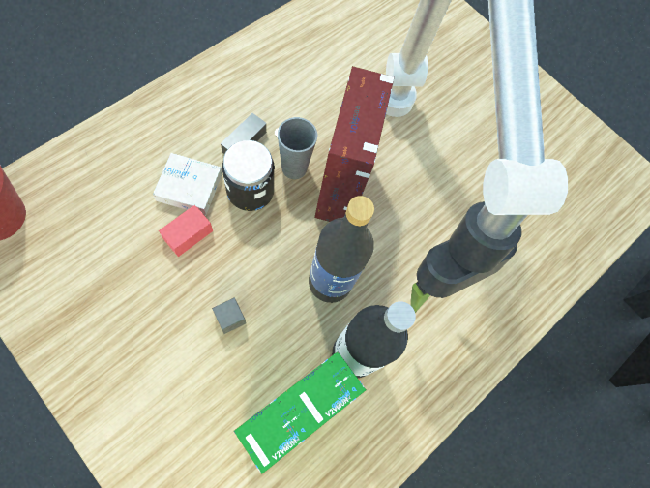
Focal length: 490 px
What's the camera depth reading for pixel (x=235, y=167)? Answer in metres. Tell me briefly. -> The picture puts pixel (x=235, y=167) at a depth of 0.771 m.
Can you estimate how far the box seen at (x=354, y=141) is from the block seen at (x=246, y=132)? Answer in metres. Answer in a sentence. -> The distance from the block seen at (x=246, y=132) to the box seen at (x=354, y=141) is 0.286 m.
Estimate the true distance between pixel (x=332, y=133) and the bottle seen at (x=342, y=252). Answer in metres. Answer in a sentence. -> The segment joining pixel (x=332, y=133) and the bottle seen at (x=342, y=252) has a length of 0.385 m.
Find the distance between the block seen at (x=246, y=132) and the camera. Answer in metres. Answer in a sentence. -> Looking through the camera, the block seen at (x=246, y=132) is about 0.884 m away.
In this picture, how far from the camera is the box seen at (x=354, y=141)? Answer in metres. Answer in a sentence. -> In camera coordinates, the box seen at (x=354, y=141) has a depth of 0.674 m.
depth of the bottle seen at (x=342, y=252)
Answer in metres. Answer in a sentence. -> The picture puts the bottle seen at (x=342, y=252) at a depth of 0.625 m.
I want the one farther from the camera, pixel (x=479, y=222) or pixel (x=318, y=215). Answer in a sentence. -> Between pixel (x=318, y=215) and pixel (x=479, y=222), the one that lies farther from the camera is pixel (x=318, y=215).
